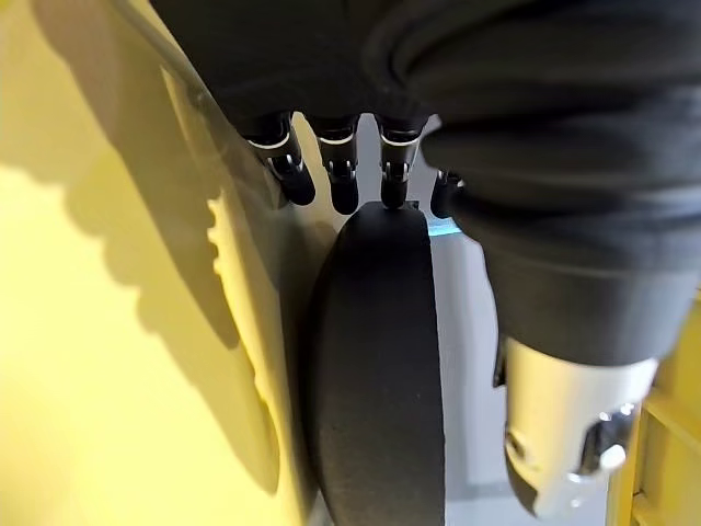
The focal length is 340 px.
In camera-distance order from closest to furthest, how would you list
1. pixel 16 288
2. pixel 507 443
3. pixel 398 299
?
pixel 16 288, pixel 507 443, pixel 398 299

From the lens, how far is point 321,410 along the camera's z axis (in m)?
0.125

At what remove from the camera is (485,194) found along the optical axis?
60 mm

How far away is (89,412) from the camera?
0.065 metres

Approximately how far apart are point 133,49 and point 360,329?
105mm

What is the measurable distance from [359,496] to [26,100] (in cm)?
13.5

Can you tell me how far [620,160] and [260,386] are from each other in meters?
0.112

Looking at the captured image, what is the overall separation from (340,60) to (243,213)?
0.220 feet

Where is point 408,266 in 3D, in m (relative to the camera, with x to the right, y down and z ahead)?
(0.021, -0.007, 0.145)

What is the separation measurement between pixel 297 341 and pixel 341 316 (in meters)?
0.024

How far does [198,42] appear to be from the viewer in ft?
0.228

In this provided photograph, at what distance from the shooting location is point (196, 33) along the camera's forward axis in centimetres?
6.7

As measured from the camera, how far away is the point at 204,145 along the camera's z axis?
0.105 meters

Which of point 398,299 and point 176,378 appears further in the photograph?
point 398,299

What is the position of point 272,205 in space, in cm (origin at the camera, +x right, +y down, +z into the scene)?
(-3.6, -3.2, 14.2)

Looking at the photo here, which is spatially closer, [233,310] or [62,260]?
[62,260]

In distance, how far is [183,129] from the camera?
0.097 metres

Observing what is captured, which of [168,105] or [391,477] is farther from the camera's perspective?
[391,477]

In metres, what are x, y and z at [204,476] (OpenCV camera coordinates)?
(-0.040, 0.051, 0.090)

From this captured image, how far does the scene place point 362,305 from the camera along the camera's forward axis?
137 mm

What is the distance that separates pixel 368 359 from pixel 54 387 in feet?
0.288

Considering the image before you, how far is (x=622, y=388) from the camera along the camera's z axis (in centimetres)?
6.2

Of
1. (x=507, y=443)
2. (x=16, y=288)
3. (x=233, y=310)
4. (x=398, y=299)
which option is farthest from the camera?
(x=398, y=299)
